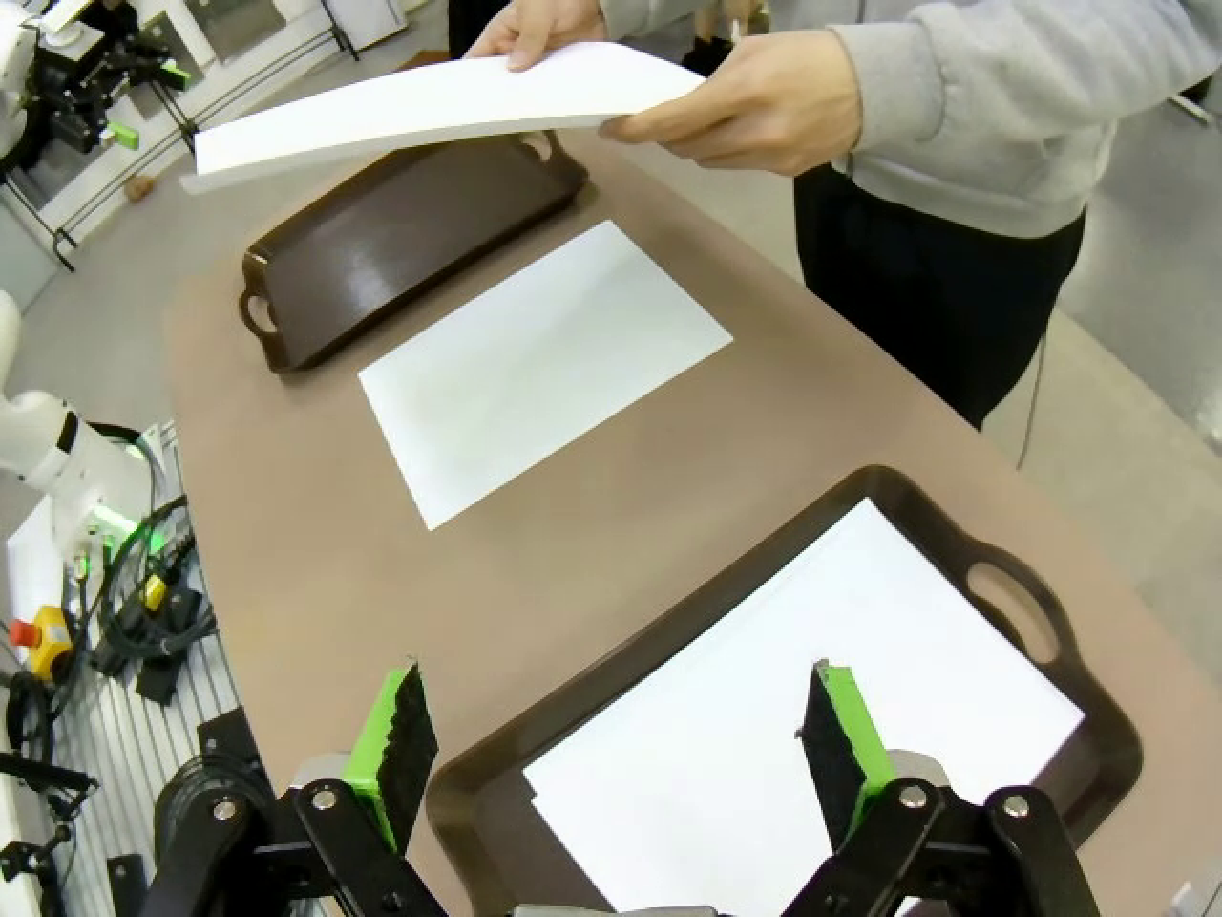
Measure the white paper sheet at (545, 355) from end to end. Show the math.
Real span ≈ 29.4 cm
Edges: (394, 451), (668, 278)
Apparent span = √((668 - 394)² + (451 - 278)²) = 324 px
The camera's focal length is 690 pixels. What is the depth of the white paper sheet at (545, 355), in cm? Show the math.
Depth = focal length · real span / apparent span = 690 · 29.4 / 324 = 62.6 cm
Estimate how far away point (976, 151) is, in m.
0.457
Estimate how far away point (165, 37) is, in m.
2.801
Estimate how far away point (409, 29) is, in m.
3.447
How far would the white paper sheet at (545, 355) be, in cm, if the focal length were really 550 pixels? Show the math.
Depth = focal length · real span / apparent span = 550 · 29.4 / 324 = 49.9 cm
